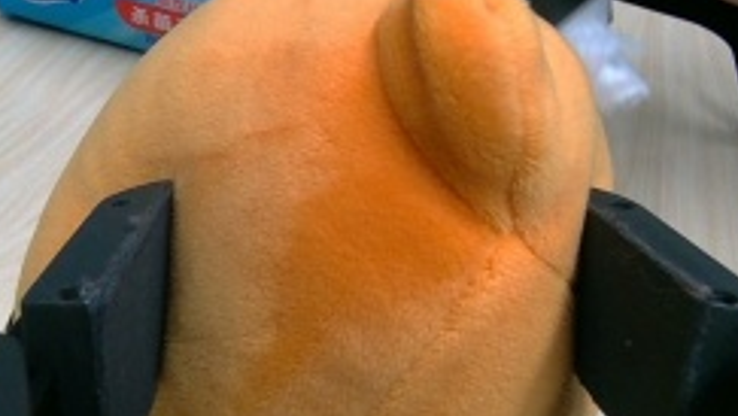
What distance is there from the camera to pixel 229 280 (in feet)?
0.28

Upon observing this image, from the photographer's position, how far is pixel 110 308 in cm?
6.7

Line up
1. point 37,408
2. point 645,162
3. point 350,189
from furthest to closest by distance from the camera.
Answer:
point 645,162
point 350,189
point 37,408

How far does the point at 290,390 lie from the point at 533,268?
0.03 m

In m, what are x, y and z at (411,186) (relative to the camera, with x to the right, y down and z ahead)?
(0.005, -0.003, 0.083)

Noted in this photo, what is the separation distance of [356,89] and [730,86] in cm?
35.7

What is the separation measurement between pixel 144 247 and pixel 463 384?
4.2cm

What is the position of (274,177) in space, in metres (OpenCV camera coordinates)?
(-0.012, -0.004, 0.085)

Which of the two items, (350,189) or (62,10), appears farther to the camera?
(62,10)

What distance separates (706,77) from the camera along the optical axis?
1.243ft

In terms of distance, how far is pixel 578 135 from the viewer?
89 mm

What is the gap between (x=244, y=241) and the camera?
0.09m

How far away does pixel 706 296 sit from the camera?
0.236ft

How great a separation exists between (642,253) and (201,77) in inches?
2.40

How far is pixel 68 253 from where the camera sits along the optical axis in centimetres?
7.2

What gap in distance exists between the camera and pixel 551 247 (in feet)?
0.28

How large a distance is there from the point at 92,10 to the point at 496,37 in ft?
0.77

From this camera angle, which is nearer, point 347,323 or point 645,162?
point 347,323

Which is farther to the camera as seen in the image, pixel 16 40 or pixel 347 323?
pixel 16 40

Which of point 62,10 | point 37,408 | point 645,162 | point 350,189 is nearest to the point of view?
point 37,408

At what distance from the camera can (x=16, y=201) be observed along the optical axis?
212 millimetres

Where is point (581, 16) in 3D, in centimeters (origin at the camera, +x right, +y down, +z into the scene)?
(5.8, -5.3, 18.7)
